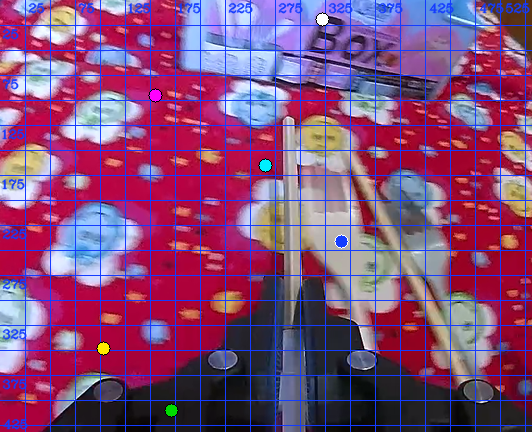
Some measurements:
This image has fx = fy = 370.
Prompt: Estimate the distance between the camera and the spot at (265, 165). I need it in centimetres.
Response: 18.4 centimetres

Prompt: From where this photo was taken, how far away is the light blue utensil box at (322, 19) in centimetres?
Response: 18.2 centimetres

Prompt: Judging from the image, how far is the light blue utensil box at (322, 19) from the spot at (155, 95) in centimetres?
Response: 10.2 centimetres

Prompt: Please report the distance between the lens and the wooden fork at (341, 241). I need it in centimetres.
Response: 16.8 centimetres

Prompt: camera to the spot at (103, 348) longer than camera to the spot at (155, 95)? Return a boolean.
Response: false

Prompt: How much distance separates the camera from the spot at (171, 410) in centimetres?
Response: 6.7 centimetres

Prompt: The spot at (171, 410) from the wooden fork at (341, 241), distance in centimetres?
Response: 11.7 centimetres

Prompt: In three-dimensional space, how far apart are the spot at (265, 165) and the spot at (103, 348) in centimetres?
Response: 11.4 centimetres

